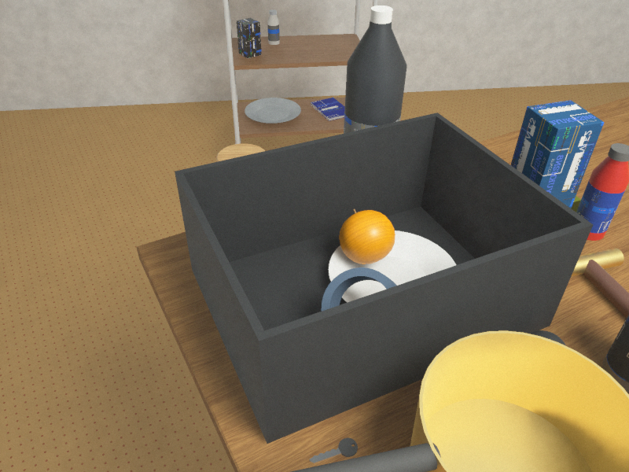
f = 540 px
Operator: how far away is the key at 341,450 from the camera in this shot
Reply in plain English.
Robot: It's 58 cm away.
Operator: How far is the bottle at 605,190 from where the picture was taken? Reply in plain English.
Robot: 80 cm from the camera.
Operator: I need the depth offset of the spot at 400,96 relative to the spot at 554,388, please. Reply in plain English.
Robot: Looks like 23 cm.
